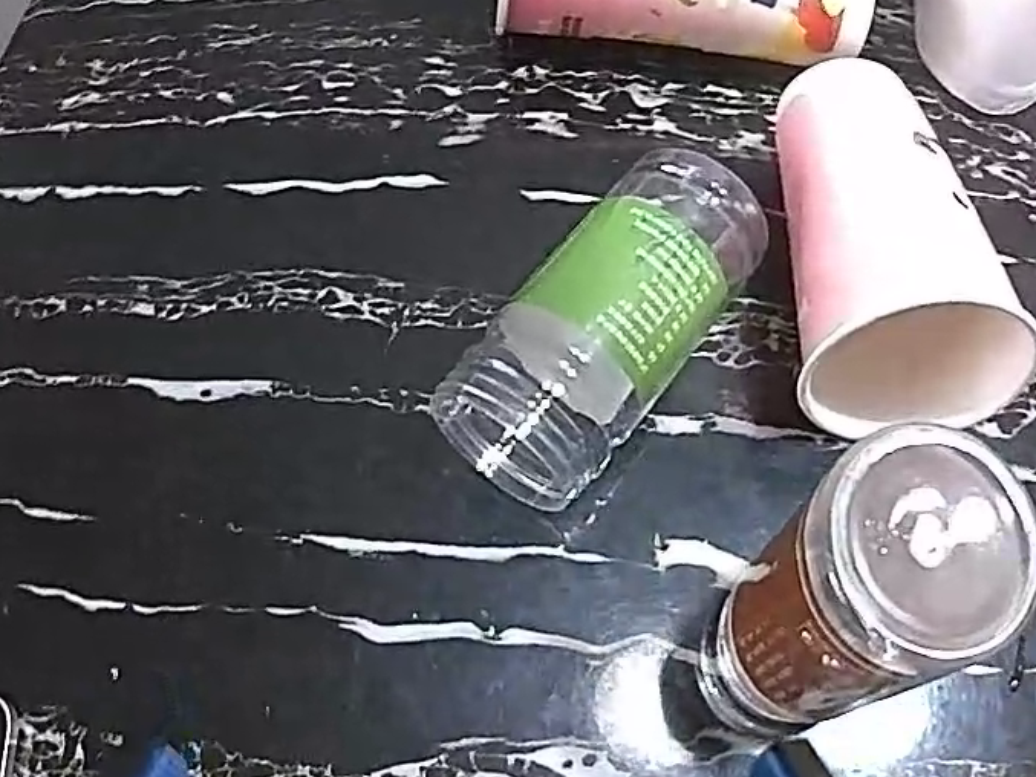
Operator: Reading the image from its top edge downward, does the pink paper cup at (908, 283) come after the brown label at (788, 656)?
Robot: no
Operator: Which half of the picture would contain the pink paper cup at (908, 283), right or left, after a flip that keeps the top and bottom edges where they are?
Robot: left
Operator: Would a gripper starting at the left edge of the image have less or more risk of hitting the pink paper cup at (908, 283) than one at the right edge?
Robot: less
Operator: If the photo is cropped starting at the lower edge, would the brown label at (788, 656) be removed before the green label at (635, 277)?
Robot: yes
